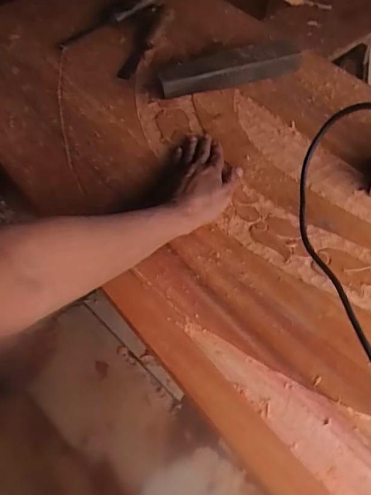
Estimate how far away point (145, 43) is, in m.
0.86
